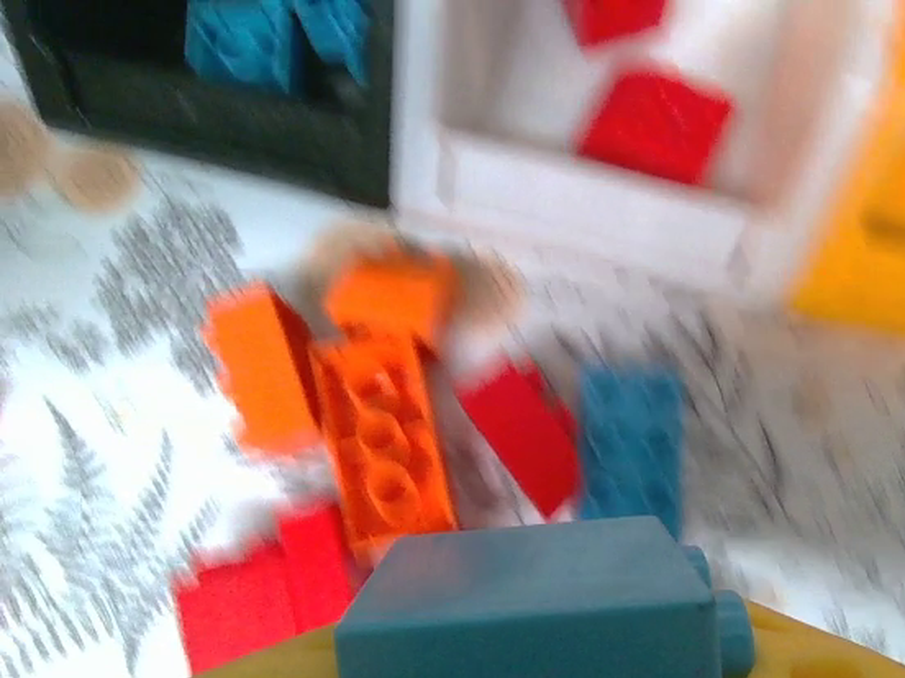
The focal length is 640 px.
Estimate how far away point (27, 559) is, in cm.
20.7
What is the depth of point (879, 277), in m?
0.180
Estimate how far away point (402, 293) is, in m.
0.192
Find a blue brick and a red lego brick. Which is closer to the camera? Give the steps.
Blue brick: pixel (545, 654), depth ≈ 6.3 cm
Red lego brick: pixel (658, 126), depth ≈ 21.3 cm
Comparison: 6.3 < 21.3
Answer: blue brick
